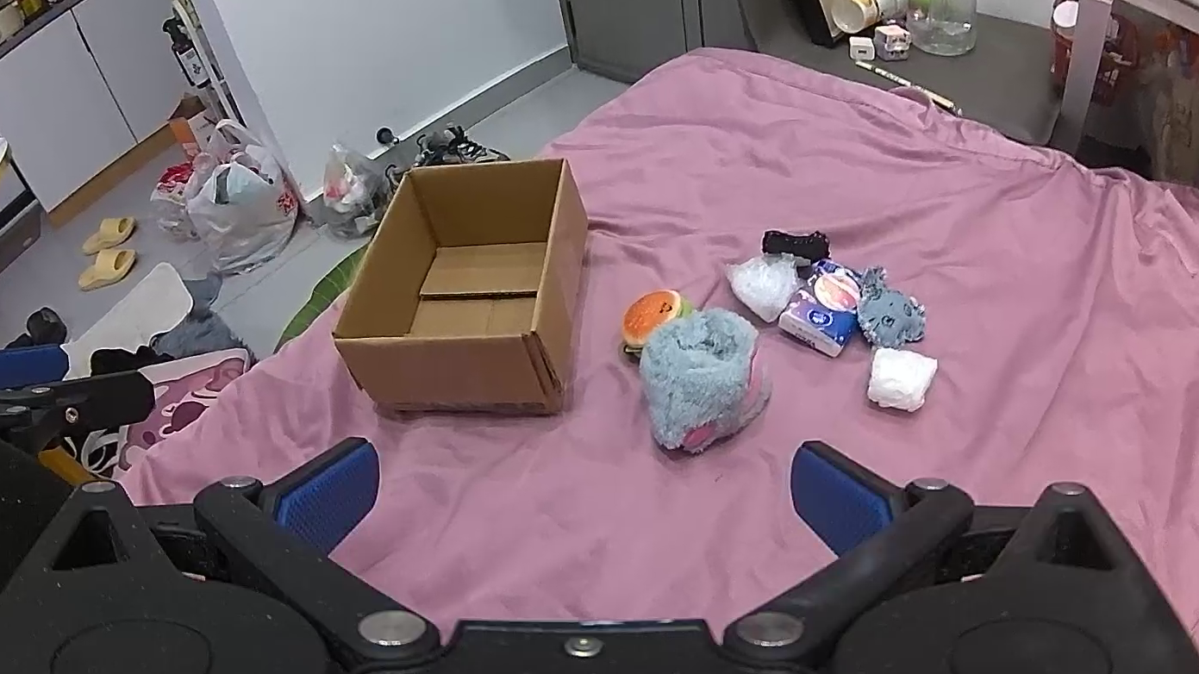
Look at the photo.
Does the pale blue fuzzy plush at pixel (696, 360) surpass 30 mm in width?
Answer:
yes
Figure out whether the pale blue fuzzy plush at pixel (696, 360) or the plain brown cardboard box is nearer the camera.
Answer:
pale blue fuzzy plush
